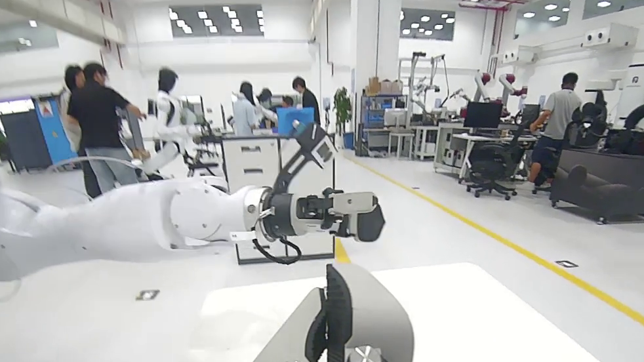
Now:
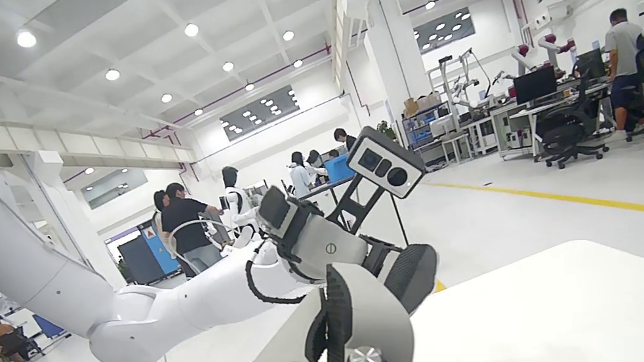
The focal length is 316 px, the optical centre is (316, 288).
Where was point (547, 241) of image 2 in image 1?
[443, 254]
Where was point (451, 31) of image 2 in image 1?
[432, 28]
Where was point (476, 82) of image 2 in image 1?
[437, 89]
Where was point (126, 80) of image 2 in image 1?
out of view
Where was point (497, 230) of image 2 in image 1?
[409, 232]
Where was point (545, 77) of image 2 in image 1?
[493, 112]
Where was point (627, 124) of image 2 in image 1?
[537, 179]
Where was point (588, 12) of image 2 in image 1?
[548, 67]
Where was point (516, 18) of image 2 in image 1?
[490, 44]
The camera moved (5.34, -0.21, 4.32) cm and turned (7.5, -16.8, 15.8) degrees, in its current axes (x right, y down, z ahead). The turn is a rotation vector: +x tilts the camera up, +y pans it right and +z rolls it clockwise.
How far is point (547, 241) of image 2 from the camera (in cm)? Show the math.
Match in image 1: (443, 254)
Lens distortion: small
Corrected for the turn = (443, 254) rotated by (-7.5, 16.8, -15.8) degrees = (553, 240)
Shift in x = 553 − 547 = 6 px, too small to triangulate
Estimated depth ≈ 231.0 cm
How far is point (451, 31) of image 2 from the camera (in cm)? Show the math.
Match in image 1: (432, 28)
Lens distortion: too large to triangulate
Estimated depth ≈ 618.6 cm
